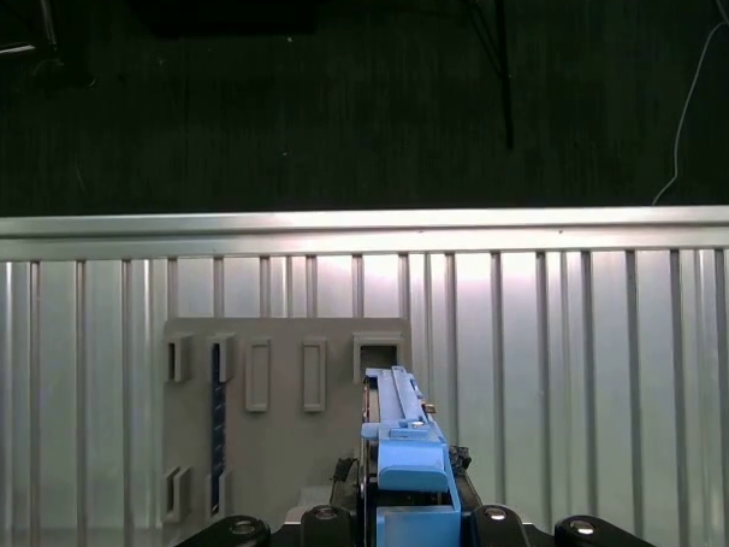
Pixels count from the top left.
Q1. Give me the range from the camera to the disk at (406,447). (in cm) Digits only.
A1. 12.8

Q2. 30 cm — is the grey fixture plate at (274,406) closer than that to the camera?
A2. nope

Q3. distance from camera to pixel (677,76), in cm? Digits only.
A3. 126.8

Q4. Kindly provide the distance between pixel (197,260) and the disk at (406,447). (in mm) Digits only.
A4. 323

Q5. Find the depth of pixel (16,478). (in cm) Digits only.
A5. 40.1

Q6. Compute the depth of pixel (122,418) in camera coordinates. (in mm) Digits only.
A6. 402

